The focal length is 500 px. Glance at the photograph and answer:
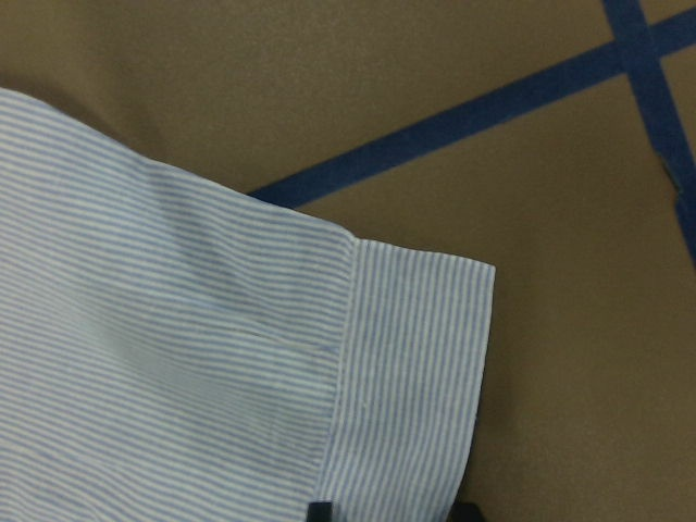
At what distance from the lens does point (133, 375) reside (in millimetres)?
164

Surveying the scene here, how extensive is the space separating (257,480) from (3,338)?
9.7 centimetres

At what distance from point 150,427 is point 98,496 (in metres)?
0.029

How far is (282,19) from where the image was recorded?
0.153 metres

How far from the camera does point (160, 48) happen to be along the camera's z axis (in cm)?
15.7

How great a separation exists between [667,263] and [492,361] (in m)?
0.060

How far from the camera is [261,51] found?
15.5cm

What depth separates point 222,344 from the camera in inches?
6.20

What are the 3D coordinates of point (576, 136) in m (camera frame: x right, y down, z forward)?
(0.068, -0.037, 0.150)

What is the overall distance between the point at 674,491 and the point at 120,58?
0.727 feet

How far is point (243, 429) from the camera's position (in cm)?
16.1

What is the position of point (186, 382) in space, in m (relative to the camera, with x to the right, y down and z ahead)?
(-0.052, 0.039, 0.161)

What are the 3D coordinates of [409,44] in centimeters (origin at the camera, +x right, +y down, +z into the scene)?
(1.8, -6.5, 15.1)

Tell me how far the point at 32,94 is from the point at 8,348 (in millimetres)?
84

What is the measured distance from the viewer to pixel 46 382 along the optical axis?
6.60 inches

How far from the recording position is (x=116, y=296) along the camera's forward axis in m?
0.158

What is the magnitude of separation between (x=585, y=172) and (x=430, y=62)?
0.188 ft

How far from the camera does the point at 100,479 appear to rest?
6.43 inches
